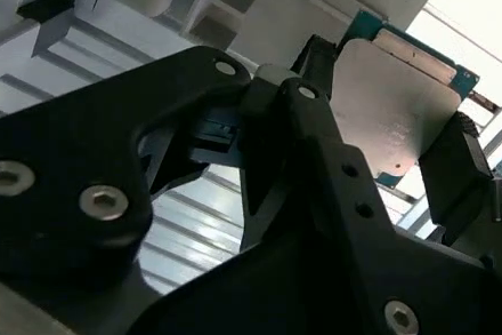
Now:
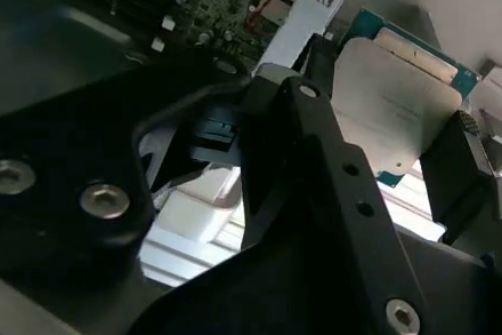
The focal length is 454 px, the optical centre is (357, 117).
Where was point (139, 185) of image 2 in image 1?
on the gripper
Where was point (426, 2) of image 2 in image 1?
out of view
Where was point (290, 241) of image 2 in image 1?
on the gripper
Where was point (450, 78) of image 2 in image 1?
moved
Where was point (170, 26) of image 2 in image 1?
out of view
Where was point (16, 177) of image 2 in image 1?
on the gripper
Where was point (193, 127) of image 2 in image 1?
on the gripper
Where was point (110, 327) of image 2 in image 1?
on the gripper
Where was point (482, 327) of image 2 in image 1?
on the gripper
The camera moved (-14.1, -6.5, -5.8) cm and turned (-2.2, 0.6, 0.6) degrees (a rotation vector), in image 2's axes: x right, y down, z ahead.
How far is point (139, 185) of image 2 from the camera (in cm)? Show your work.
In image 1: it moves with the camera, so can't triangulate
Depth ≈ 6.8 cm
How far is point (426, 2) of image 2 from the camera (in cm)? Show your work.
In image 1: out of view, so can't triangulate
Depth ≈ 35.3 cm
